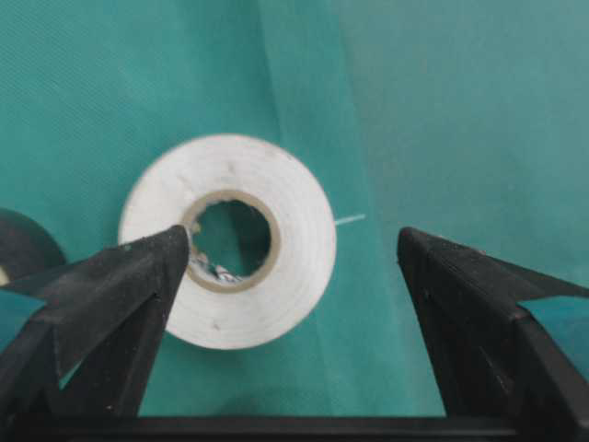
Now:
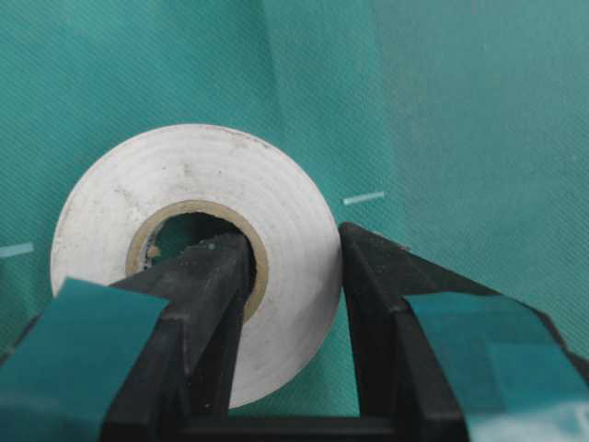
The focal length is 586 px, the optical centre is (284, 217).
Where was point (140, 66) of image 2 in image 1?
[180, 126]
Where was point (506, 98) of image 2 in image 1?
[456, 142]
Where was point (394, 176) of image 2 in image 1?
[372, 203]
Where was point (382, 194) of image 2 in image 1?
[364, 217]
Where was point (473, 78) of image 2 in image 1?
[430, 129]
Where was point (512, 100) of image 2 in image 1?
[460, 144]
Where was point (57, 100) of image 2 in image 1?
[119, 152]
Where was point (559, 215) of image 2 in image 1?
[502, 230]
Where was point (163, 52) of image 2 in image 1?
[197, 115]
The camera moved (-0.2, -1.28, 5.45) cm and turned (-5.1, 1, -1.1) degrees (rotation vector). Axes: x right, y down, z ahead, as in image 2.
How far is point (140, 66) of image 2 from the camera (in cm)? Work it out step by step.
Match in image 1: (180, 126)
Lens distortion: small
Without the rotation = (180, 126) rotated by (5.1, -1, 1.1) degrees = (170, 69)
Parallax in x = 170 - 140 = 30 px
Pixels from centre = 170 - 284 = -114 px
Depth = (focal length * move right - pixels from centre * move ahead) / parallax = (586 * (-0.2) - (-114) * 5.45) / 30 = (-117.2 - (-621.3)) / 30 = 504.1 / 30 = 16.8 cm
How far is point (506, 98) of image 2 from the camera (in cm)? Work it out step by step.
Match in image 1: (456, 142)
Lens distortion: small
Without the rotation = (456, 142) rotated by (5.1, -1, 1.1) degrees = (449, 92)
Parallax in x = 449 - 506 = -57 px
Pixels from centre = 449 - 284 = 165 px
Depth = (focal length * move right - pixels from centre * move ahead) / parallax = (586 * (-0.2) - 165 * 5.45) / (-57) = (-117.2 - 899.25) / (-57) = -1016.45 / (-57) = 17.8 cm
